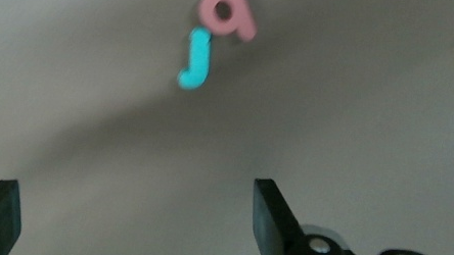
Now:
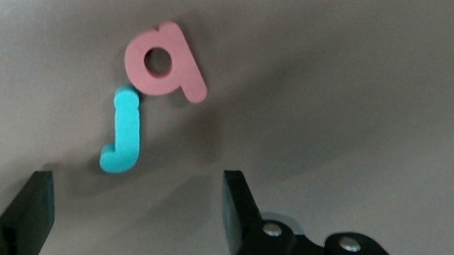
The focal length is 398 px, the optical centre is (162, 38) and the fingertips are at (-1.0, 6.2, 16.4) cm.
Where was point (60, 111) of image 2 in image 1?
[149, 47]
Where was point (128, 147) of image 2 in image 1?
[199, 69]
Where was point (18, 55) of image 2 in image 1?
[124, 4]
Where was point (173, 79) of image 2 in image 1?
[233, 23]
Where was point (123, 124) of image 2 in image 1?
[196, 53]
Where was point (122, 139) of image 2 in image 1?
[195, 64]
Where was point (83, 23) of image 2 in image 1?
out of view
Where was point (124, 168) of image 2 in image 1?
[196, 85]
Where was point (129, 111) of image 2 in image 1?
[201, 45]
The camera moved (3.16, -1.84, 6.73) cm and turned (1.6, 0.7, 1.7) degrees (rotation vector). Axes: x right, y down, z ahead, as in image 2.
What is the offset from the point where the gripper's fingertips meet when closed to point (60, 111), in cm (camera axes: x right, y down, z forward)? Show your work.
Same point in image 1: (149, 47)
Lens distortion: small
Without the rotation = (149, 47) rotated by (-1.6, -0.7, -1.7) degrees = (145, 59)
Shift in x = 145 - 60 = 85 px
Pixels from centre = 145 - 162 = -17 px
Depth = (focal length * move right - pixels from centre * move ahead) / shift = (398 * 3.16 - (-17) * 6.73) / 85 = (1257.68 - (-114.41)) / 85 = 1372.09 / 85 = 16.1 cm
Right of the camera = (x - centre x) * depth / focal length = (60 - 162) * 16.1 / 398 = -4.1 cm
Down from the camera = (y - centre y) * depth / focal length = (111 - 38) * 16.1 / 398 = 3.0 cm
Offset = (right, down, depth) - fingertips = (-4.1, 3.0, 16.1) - (-1.0, 6.2, 16.4) = (-3.1, -3.2, -0.3) cm
Between the fingers? no
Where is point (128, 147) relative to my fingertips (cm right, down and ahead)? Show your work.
Same point in image 1: (199, 69)
Lens distortion: small
Without the rotation = (199, 69) rotated by (-1.6, -0.7, -1.7) degrees = (195, 79)
Shift in y = 79 - 147 = -68 px
Pixels from centre = 79 - 38 = 41 px
Depth = (focal length * move down - pixels from centre * move ahead) / shift = (398 * (-1.84) - 41 * 6.73) / (-68) = (-732.32 - 275.93) / (-68) = -1008.25 / (-68) = 14.8 cm
Right of the camera = (x - centre x) * depth / focal length = (128 - 162) * 14.8 / 398 = -1.3 cm
Down from the camera = (y - centre y) * depth / focal length = (147 - 38) * 14.8 / 398 = 4.1 cm
Offset = (right, down, depth) - fingertips = (-1.3, 4.1, 14.8) - (-1.0, 6.2, 16.4) = (-0.3, -2.1, -1.6) cm
Between the fingers? no
